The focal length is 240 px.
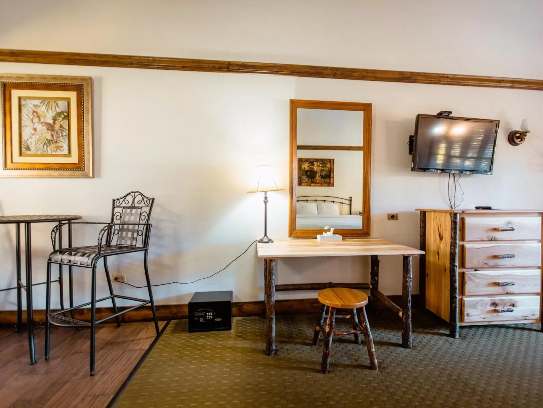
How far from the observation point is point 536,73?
257cm

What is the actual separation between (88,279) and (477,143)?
3.98 metres

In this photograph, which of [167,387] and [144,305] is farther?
[144,305]

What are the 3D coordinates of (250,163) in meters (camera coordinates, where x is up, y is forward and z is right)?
(0.39, 2.37, -0.20)

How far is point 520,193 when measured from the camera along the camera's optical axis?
2.57 m

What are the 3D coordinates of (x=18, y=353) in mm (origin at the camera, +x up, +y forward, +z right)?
(-1081, 1847, -1822)

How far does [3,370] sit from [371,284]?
280 centimetres

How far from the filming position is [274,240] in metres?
2.33

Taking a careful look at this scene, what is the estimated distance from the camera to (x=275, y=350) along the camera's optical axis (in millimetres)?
1794

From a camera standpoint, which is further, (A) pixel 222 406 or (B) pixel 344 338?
(B) pixel 344 338

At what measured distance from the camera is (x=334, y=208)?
241cm

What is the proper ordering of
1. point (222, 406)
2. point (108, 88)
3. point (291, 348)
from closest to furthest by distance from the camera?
point (222, 406), point (291, 348), point (108, 88)

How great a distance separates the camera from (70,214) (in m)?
2.29

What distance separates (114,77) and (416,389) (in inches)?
130

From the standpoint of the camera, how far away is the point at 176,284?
235 centimetres

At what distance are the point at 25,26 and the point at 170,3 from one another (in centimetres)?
127

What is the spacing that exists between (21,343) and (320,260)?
2522 mm

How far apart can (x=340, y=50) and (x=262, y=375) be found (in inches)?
112

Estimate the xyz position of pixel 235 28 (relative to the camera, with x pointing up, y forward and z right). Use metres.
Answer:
(1.67, 2.35, -0.33)

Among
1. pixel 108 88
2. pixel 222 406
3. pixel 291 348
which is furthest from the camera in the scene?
pixel 108 88

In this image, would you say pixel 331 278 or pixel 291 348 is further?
pixel 331 278

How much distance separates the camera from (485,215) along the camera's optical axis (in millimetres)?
1946

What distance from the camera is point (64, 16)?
7.45ft
